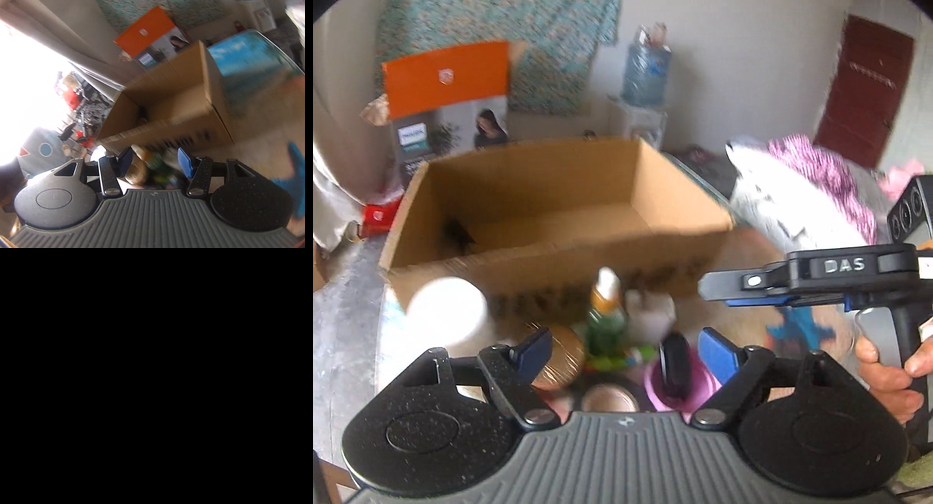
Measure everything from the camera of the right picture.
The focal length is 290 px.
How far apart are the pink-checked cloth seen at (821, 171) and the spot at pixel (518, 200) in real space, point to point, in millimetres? I'd say 625 millimetres.
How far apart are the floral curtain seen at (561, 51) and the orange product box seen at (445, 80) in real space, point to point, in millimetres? I'd say 881 millimetres.
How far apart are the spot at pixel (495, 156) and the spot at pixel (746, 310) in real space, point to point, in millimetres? I'd say 378 millimetres.
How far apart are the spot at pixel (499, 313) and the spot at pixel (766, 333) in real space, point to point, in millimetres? I'd say 293 millimetres.
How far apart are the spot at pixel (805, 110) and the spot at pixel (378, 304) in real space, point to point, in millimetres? I'd say 3399 millimetres.
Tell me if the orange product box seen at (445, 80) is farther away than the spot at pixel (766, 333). yes
